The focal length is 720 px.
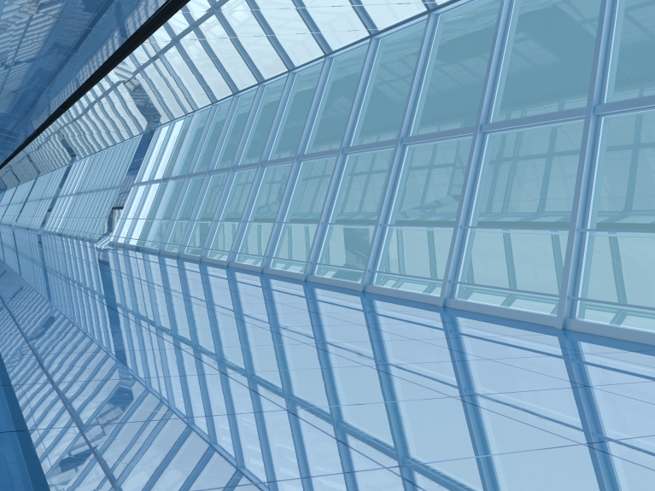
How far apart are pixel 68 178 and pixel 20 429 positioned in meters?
40.3

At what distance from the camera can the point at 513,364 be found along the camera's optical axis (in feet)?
18.7

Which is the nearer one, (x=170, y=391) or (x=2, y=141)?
(x=170, y=391)

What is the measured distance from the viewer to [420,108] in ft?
141

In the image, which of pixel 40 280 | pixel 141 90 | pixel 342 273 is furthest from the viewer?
pixel 342 273

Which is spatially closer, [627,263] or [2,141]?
[2,141]

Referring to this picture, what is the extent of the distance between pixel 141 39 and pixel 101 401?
27.0ft

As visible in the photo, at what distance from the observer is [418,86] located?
11818mm

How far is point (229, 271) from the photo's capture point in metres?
15.1

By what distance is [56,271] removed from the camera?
13387 millimetres

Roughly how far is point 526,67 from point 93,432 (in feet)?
161

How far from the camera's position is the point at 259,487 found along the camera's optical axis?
2.98 meters

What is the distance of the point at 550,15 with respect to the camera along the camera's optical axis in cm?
5004

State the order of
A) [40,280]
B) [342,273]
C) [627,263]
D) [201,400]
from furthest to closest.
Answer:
1. [627,263]
2. [342,273]
3. [40,280]
4. [201,400]

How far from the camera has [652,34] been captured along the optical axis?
173ft

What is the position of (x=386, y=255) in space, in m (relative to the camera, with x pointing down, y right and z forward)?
(0.43, 3.02, 39.60)

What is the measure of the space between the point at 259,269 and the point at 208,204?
70.2ft

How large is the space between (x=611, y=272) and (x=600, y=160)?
723 cm

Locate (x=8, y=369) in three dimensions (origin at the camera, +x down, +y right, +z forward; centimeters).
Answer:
(70, -193, 484)

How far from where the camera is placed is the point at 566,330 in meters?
7.71

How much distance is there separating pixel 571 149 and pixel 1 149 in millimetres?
35836

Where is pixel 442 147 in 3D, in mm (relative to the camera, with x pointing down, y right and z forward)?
(-5556, 6828, 43493)

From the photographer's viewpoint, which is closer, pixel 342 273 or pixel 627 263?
pixel 342 273
